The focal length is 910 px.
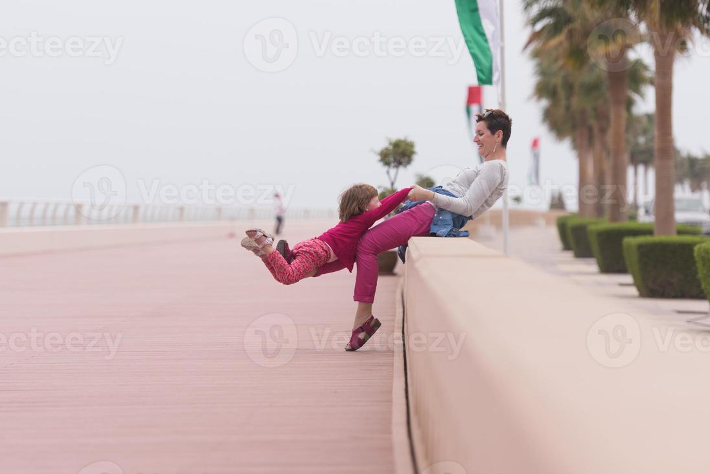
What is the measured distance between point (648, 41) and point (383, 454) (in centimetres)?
1720

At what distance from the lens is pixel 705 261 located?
10022mm

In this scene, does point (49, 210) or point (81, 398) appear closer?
point (81, 398)

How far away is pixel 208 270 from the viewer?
17.1 meters

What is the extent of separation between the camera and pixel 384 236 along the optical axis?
6.50 m

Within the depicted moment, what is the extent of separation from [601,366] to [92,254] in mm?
22594

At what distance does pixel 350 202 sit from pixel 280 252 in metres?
0.63

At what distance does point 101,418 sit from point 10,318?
4994mm

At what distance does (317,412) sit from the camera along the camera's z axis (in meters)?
4.84

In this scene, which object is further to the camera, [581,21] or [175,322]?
[581,21]

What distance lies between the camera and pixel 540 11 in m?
24.7

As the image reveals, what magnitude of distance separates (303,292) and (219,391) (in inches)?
275

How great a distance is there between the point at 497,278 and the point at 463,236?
3483 mm

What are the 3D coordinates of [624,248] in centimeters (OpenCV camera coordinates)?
(433, 19, 1493)

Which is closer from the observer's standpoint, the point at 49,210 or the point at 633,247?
the point at 633,247

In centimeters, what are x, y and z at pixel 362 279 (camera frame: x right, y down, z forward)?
(5, 30, 649)

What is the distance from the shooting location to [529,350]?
1.86 metres

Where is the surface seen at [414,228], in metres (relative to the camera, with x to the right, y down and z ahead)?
(0.42, -0.06, 6.61)

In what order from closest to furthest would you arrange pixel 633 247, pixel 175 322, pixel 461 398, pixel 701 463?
pixel 701 463 → pixel 461 398 → pixel 175 322 → pixel 633 247

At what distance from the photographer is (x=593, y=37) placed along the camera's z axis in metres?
21.7

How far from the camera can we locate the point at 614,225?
20.0 metres

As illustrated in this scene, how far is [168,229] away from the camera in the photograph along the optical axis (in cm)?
3485

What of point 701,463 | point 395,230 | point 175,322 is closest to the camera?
point 701,463
